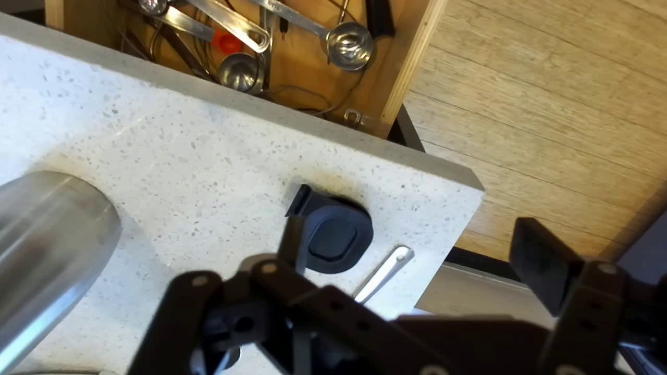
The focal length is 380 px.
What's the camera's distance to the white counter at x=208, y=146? 25.2 centimetres
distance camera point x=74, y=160 25.7 centimetres
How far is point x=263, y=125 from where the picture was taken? 24.6 centimetres
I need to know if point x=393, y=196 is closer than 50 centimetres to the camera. yes
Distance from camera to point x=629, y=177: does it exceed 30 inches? yes
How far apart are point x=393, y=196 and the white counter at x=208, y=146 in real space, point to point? 13.1 centimetres
